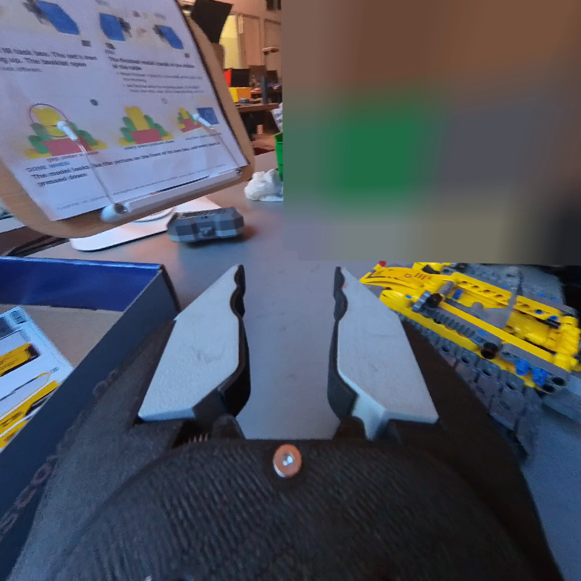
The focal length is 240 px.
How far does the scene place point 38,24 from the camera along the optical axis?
23.7 centimetres

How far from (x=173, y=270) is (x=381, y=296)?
25.0cm

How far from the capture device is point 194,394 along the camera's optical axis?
6.7 cm

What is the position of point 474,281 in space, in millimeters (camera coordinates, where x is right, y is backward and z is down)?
(149, -198, -7)

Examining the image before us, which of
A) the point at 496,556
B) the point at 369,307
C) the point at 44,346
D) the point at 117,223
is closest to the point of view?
the point at 496,556

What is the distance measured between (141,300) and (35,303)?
164mm

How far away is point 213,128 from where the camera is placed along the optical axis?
375 millimetres

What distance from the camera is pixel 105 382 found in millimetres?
153

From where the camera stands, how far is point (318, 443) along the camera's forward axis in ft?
0.17

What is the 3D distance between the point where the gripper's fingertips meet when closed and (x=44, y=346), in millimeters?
231

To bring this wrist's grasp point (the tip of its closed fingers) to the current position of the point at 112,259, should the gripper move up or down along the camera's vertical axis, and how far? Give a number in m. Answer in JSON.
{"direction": "up", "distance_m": 0.027}

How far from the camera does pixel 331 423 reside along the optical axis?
0.17m

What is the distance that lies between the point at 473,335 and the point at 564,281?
0.26 meters

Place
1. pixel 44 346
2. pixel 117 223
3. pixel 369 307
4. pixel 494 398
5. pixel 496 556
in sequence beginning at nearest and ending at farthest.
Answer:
pixel 496 556 < pixel 369 307 < pixel 494 398 < pixel 44 346 < pixel 117 223

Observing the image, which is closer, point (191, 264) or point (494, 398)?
point (494, 398)

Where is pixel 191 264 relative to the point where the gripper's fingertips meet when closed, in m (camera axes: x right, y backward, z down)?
(-0.129, -0.167, -0.020)

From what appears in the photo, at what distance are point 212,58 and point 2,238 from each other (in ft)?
1.39

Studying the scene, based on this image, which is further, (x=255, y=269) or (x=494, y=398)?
(x=255, y=269)

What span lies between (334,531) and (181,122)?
17.13 inches

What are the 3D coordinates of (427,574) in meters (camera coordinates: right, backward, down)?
(0.021, -0.037, 0.043)

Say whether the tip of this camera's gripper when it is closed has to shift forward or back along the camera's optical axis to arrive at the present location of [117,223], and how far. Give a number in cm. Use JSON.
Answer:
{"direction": "forward", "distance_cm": 13.1}

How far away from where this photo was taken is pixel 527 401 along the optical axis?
143 millimetres

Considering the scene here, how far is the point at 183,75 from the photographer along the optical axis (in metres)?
0.34

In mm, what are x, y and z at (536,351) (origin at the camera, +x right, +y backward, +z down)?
(150, -149, 37)

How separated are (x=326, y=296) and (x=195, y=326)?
7.80 inches

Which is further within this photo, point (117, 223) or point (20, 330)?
point (117, 223)

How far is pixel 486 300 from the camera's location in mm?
196
